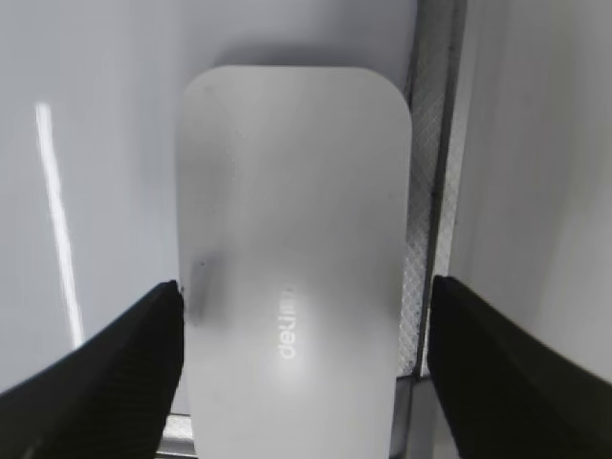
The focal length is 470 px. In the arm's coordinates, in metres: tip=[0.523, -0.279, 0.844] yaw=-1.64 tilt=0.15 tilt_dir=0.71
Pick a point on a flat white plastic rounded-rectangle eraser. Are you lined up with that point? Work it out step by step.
Flat white plastic rounded-rectangle eraser: pixel (292, 240)
Where the gripper would land: (305, 300)
Offset right in the picture ~ -0.004 m
Offset up in the picture ~ 0.017 m
Picture right, in the arm's axes = (cos(yaw), sin(yaw)) = (cos(-1.64), sin(-1.64)) = (-0.069, -0.998)
Picture up, in the arm's axes = (-sin(yaw), cos(yaw)) = (0.998, -0.069)
Move = offset right * picture right + offset up * picture up = -0.004 * (-0.069, -0.998) + 0.017 * (0.998, -0.069) = (0.017, 0.003) m
Target = tip + move = (0.523, -0.279) + (0.017, 0.003) = (0.540, -0.276) m
Distance to move = sqrt(0.017**2 + 0.003**2) = 0.017 m
Lined up (within 0.02 m)? 0.017 < 0.02, so yes
